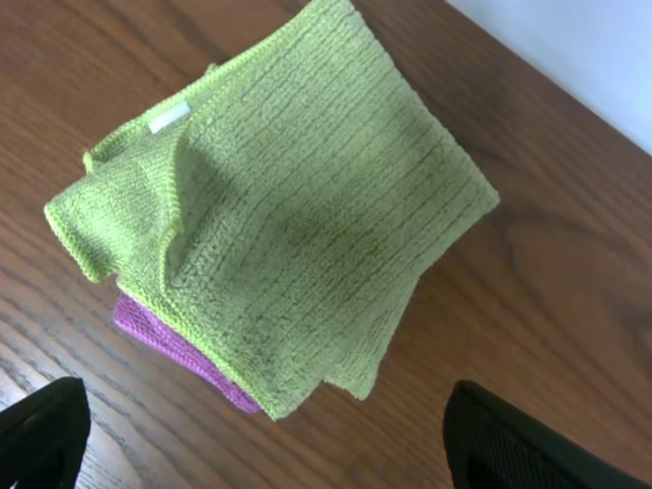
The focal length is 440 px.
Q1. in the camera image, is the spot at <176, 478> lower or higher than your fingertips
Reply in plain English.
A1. The spot at <176, 478> is lower in the camera image.

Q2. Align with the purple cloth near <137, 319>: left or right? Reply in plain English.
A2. The lateral correction needed for the purple cloth near <137, 319> is to the left.

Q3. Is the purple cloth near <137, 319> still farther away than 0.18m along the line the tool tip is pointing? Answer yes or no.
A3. no

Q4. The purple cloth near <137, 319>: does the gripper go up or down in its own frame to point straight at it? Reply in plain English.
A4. To aim directly at the purple cloth near <137, 319>, the end effector must shift, in its own frame, down.

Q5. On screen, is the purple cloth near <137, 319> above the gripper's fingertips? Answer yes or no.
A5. Yes.

